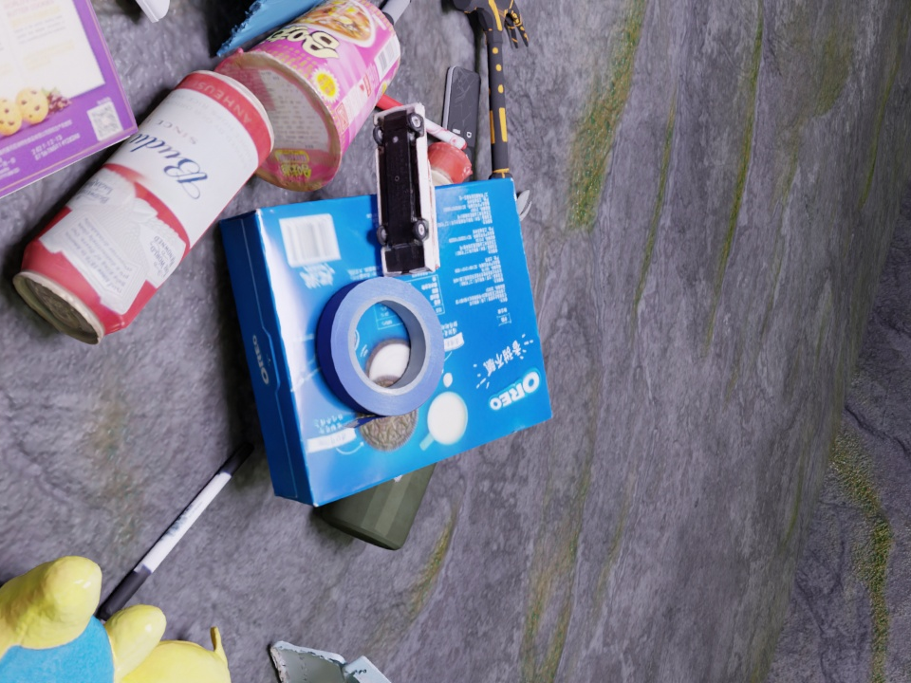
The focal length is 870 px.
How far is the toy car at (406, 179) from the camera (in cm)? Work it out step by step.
Edge pixels: (396, 107), (409, 274)
Real size across the view: about 11.3 cm
Size in pixels = sqrt((409 - 396)^2 + (274 - 107)^2) = 168 px
Distance from the camera = focal length * real size / size in pixels = 870 * 11.3 / 168 = 58.5 cm
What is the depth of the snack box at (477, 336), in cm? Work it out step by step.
Edge pixels: (356, 195), (404, 475)
Real size across the view: about 20.7 cm
Size in pixels = sqrt((404 - 356)^2 + (475 - 195)^2) = 284 px
Distance from the camera = focal length * real size / size in pixels = 870 * 20.7 / 284 = 63.4 cm
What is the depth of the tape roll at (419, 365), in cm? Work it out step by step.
Edge pixels: (379, 276), (379, 417)
Real size across the view: about 9.3 cm
Size in pixels = 417 - 276 = 141 px
Distance from the camera = focal length * real size / size in pixels = 870 * 9.3 / 141 = 57.4 cm
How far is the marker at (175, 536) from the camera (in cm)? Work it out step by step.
Edge pixels: (251, 444), (99, 619)
Real size across the view: about 15.6 cm
Size in pixels = sqrt((251 - 99)^2 + (619 - 444)^2) = 232 px
Distance from the camera = focal length * real size / size in pixels = 870 * 15.6 / 232 = 58.5 cm
